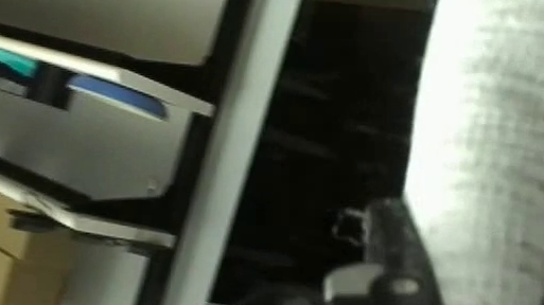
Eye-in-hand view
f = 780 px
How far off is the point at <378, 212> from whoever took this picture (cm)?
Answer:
Approx. 16.0 centimeters.
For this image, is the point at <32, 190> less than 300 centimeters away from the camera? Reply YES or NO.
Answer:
YES.
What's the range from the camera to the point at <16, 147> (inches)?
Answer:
Approx. 97.1 inches.
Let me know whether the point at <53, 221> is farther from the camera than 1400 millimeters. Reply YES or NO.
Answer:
YES.
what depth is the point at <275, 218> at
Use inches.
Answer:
Approx. 71.2 inches.
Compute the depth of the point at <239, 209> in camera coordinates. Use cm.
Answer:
Approx. 187.4 centimeters.
